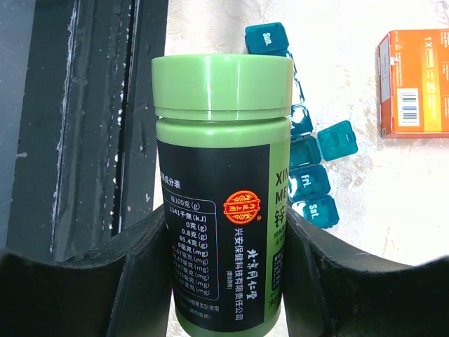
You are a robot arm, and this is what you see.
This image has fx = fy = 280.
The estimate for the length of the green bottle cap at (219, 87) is 4.5 centimetres.
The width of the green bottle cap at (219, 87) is 1.8 centimetres.
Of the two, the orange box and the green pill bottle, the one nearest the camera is the green pill bottle.
